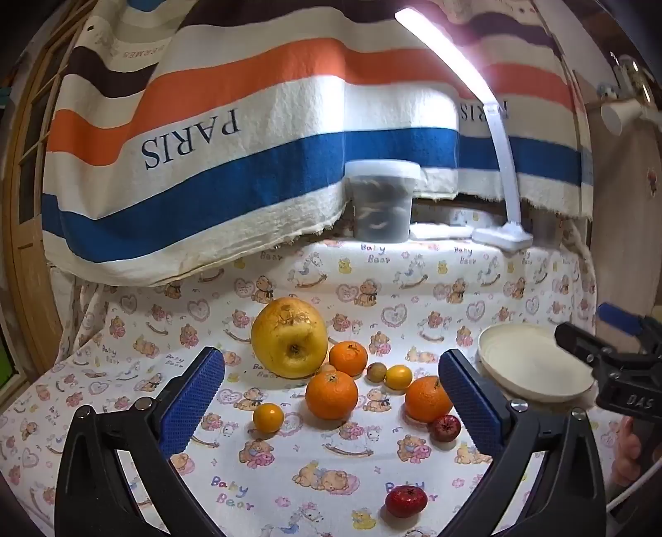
Side to side, the width of the large yellow fruit at pixel (290, 337) is about 9 cm.
Between the hanging striped blanket at pixel (248, 165) and the lidded plastic tub at pixel (383, 198), the object deeper in the scene is the lidded plastic tub.
The large yellow fruit at pixel (290, 337) lies at roughly 25 cm from the camera.
